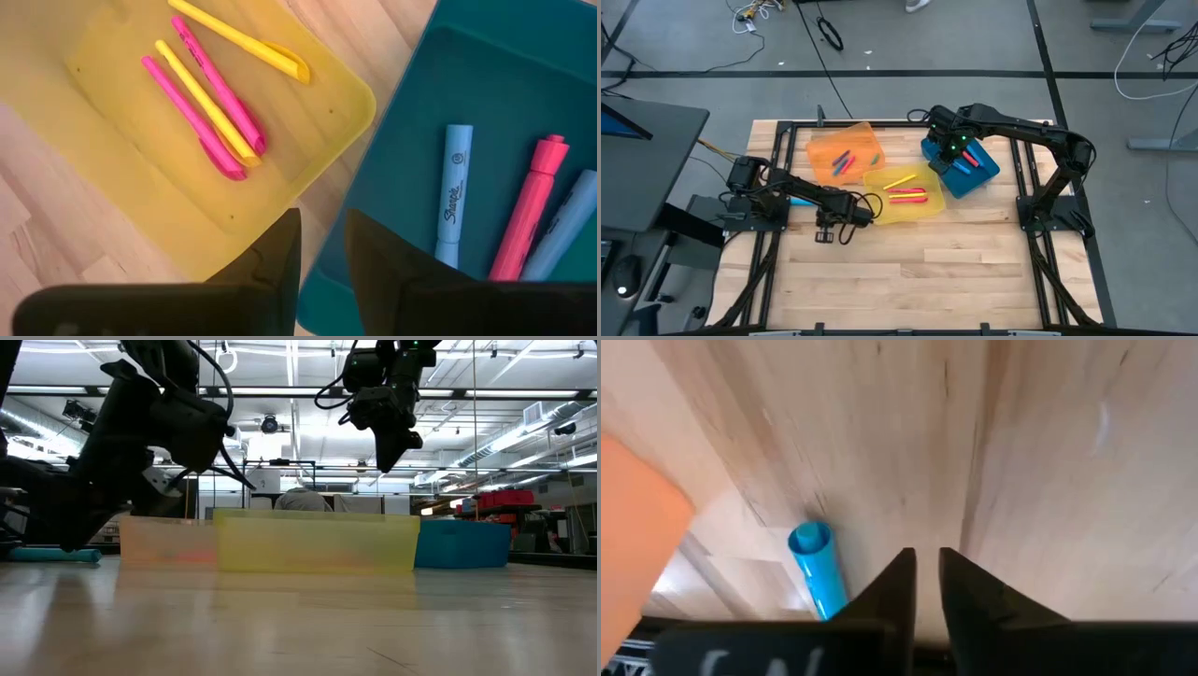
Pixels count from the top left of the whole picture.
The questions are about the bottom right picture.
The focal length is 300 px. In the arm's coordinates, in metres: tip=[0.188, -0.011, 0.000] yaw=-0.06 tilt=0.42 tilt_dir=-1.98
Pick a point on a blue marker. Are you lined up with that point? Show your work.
Blue marker: at (818, 568)
Where the gripper would land: (934, 519)
Gap right in the picture: about -0.048 m
Gap up in the picture: about -0.019 m
Picture right, in the arm's axes = (cos(yaw), sin(yaw)) = (cos(-0.06), sin(-0.06)) = (0.998, -0.060)
Picture up, in the arm's axes = (-sin(yaw), cos(yaw)) = (0.060, 0.998)
Move = gap right * picture right + gap up * picture up = -0.048 * (0.998, -0.060) + (-0.019) * (0.060, 0.998) = (-0.049, -0.016) m
Goal = tip + move = (0.188, -0.011) + (-0.049, -0.016) = (0.139, -0.027) m
Length of the move = sqrt((-0.049)^2 + (-0.016)^2) = 0.052 m
Lined up (within 0.02 m)? 0.052 >= 0.02, so no
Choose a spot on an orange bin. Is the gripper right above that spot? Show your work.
Orange bin: at (634, 537)
Where the gripper would land: (934, 519)
Gap right in the picture: about -0.114 m
Gap up in the picture: about 0.002 m
Picture right, in the arm's axes = (cos(yaw), sin(yaw)) = (cos(-0.06), sin(-0.06)) = (0.998, -0.060)
Picture up, in the arm's axes = (-sin(yaw), cos(yaw)) = (0.060, 0.998)
Move = gap right * picture right + gap up * picture up = -0.114 * (0.998, -0.060) + 0.002 * (0.060, 0.998) = (-0.114, 0.009) m
Goal = tip + move = (0.188, -0.011) + (-0.114, 0.009) = (0.074, -0.002) m
Length of the move = sqrt((-0.114)^2 + 0.009^2) = 0.114 m
Lined up (within 0.02 m)? 0.114 >= 0.02, so no
